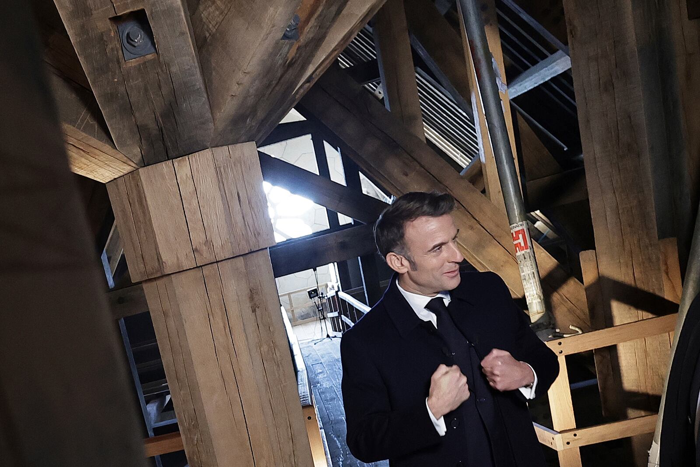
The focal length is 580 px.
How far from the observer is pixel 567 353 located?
101 inches

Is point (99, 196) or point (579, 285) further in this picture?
point (99, 196)

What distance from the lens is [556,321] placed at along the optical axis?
126 inches

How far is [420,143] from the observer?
3494 mm

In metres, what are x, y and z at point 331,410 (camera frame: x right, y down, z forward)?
(-0.18, 1.69, 5.55)

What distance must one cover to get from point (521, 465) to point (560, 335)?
1.00 meters

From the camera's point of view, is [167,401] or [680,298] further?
[167,401]

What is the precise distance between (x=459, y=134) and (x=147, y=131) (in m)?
6.90

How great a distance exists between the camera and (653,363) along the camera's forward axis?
278cm

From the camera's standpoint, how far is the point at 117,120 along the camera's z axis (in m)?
1.29

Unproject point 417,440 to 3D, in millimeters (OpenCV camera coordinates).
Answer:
(199, 610, 1713)

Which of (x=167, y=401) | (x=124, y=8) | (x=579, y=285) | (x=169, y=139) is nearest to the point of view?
(x=124, y=8)

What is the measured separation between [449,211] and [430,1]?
2.68 metres

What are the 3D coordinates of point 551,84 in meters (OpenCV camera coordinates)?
(1.77, -1.31, 5.11)

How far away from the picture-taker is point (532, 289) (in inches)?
116

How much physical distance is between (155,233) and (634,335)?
2.15 meters

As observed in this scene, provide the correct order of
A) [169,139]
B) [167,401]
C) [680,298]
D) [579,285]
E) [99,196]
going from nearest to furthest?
[169,139] → [680,298] → [579,285] → [99,196] → [167,401]

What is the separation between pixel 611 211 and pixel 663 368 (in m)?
0.79

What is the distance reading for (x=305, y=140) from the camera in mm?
19234

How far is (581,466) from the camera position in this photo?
8.64ft

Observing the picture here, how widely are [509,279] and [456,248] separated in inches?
55.3

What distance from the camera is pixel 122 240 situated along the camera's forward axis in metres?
1.54

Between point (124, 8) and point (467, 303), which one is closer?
point (124, 8)
